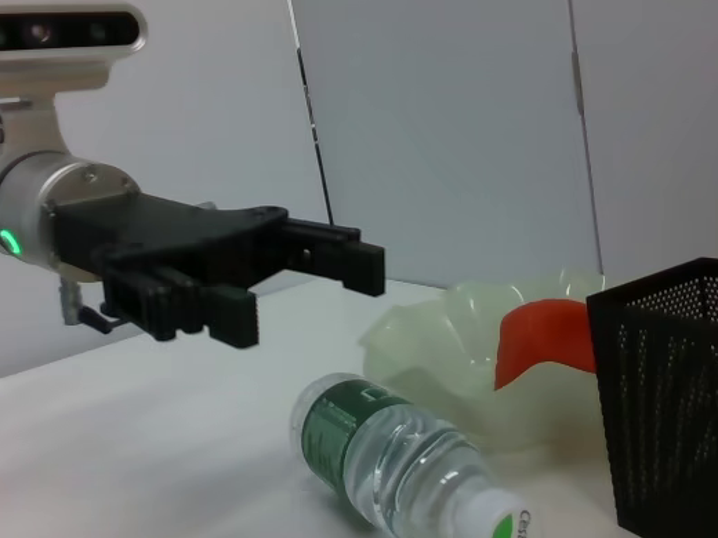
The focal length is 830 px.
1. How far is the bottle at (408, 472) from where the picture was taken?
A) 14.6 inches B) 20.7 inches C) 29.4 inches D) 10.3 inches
A
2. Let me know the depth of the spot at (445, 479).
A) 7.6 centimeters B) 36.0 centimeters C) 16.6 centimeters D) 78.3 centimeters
B
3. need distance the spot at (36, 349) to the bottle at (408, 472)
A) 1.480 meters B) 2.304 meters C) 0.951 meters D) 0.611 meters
D
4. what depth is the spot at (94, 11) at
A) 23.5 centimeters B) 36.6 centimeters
B
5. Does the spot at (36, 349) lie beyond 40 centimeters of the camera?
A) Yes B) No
A
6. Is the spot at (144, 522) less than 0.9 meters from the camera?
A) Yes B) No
A
